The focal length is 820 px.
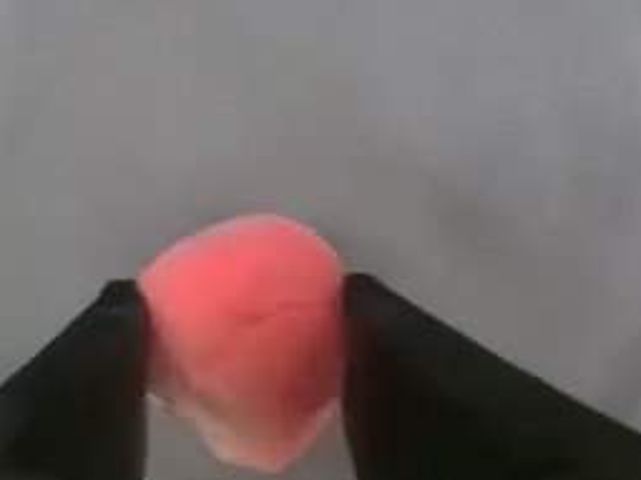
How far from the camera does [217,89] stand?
0.392ft

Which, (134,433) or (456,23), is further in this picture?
(456,23)

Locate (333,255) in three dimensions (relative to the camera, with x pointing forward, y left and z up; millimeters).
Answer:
(115, -1, -2)

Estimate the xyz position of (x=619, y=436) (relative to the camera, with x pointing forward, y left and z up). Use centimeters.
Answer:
(7.1, -2.3, -1.5)

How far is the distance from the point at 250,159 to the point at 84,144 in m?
0.025

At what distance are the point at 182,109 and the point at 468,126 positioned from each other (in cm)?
4.2

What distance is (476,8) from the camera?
12.2 centimetres

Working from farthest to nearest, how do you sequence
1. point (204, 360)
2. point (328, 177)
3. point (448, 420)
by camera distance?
point (328, 177) → point (204, 360) → point (448, 420)

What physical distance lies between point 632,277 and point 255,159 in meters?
0.058

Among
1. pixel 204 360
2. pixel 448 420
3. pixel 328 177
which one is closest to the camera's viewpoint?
pixel 448 420

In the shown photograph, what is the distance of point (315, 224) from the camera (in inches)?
4.89

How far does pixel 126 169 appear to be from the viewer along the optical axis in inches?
4.71

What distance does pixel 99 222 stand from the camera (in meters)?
0.120

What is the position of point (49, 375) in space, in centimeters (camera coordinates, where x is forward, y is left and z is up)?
(7.4, 2.5, -1.3)

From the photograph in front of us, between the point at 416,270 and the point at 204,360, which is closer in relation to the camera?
the point at 204,360

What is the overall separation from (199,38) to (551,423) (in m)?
0.074

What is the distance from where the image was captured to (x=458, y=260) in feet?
0.419

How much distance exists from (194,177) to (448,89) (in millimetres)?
39

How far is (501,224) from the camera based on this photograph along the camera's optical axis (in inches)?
5.02

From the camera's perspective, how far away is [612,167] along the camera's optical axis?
0.420ft

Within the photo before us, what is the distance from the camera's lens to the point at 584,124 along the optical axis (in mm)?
127

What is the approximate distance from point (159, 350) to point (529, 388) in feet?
0.148
